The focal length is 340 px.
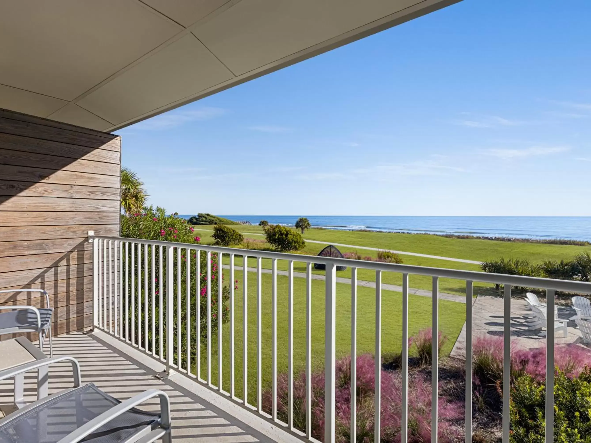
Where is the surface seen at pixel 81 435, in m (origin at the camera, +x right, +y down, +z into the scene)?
(-0.61, 0.61, 0.96)

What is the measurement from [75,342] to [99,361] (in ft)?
2.33

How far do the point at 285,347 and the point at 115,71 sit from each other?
26.1 ft

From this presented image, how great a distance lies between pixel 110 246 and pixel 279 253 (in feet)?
8.10

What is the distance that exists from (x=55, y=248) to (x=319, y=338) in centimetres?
932

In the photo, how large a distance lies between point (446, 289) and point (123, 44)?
755 inches

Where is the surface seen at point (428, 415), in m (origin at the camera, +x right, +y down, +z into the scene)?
(1.50, 2.19, 3.90)

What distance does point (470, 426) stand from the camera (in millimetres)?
1424

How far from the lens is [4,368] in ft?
5.99

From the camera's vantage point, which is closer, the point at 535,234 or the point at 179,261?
the point at 179,261

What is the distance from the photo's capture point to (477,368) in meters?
4.60

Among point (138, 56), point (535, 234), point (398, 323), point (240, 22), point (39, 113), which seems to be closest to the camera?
point (240, 22)

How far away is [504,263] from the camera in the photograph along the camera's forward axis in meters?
19.3

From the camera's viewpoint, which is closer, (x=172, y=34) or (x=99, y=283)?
(x=172, y=34)

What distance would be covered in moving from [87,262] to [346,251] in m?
25.4

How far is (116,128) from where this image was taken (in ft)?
13.2

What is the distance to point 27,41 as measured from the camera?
2384mm

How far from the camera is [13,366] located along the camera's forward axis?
5.98 feet

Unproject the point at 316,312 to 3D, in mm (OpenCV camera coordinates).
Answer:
(792, 3544, 13287)

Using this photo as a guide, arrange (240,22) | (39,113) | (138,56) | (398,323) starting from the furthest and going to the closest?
(398,323), (39,113), (138,56), (240,22)

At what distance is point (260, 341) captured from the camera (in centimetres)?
221

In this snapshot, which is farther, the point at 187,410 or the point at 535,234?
the point at 535,234

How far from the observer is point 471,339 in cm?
142
